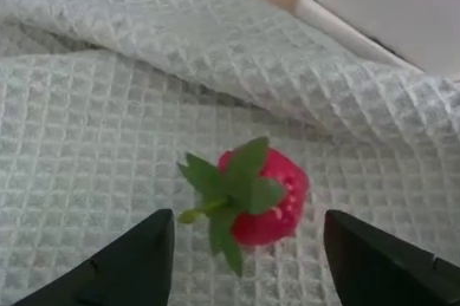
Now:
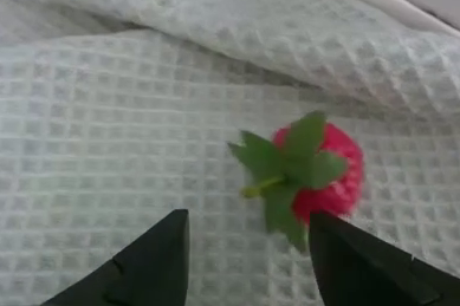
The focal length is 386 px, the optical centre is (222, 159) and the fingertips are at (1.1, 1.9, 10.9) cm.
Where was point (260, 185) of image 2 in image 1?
[206, 206]
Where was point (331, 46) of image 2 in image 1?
[275, 72]
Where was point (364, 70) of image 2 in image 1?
[306, 95]
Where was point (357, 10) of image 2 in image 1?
[308, 36]
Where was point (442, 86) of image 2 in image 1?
[379, 113]
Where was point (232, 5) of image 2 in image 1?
[183, 29]
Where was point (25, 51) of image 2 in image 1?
out of view
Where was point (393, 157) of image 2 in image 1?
[338, 179]
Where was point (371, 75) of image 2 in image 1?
[313, 100]
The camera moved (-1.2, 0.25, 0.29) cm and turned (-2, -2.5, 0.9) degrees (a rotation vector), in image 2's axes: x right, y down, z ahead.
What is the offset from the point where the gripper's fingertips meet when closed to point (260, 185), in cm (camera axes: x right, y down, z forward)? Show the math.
Match in image 1: (206, 206)
Lens distortion: small
With the camera's turn undone = (206, 206) rotated by (2, 2.5, -0.9) degrees = (224, 192)
Disparity in x = 224 - 260 = -36 px
Pixels from centre = 224 - 222 = 2 px
Depth = (focal length * move right - pixels from centre * move ahead) / disparity = (386 * (-1.2) - 2 * 0.29) / (-36) = (-463.2 - 0.58) / (-36) = -463.78 / (-36) = 12.9 cm
Right of the camera = (x - centre x) * depth / focal length = (260 - 222) * 12.9 / 386 = 1.3 cm
Down from the camera = (y - centre y) * depth / focal length = (185 - 159) * 12.9 / 386 = 0.9 cm
From the fingertips = (right, down, depth) - fingertips = (1.3, 0.9, 12.9) - (1.1, 1.9, 10.9) = (0.2, -1.0, 2.0) cm
Between the fingers? no
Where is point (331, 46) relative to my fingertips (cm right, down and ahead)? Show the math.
Match in image 1: (275, 72)
Lens distortion: small
With the camera's turn undone = (275, 72) rotated by (2, 2.5, -0.9) degrees = (291, 56)
Disparity in x = 291 - 331 = -40 px
Pixels from centre = 291 - 222 = 69 px
Depth = (focal length * move right - pixels from centre * move ahead) / disparity = (386 * (-1.2) - 69 * 0.29) / (-40) = (-463.2 - 20.01) / (-40) = -483.21 / (-40) = 12.1 cm
Right of the camera = (x - centre x) * depth / focal length = (331 - 222) * 12.1 / 386 = 3.4 cm
Down from the camera = (y - centre y) * depth / focal length = (46 - 159) * 12.1 / 386 = -3.5 cm
From the fingertips = (right, down, depth) - fingertips = (3.4, -3.5, 12.1) - (1.1, 1.9, 10.9) = (2.3, -5.4, 1.2) cm
Between the fingers? no
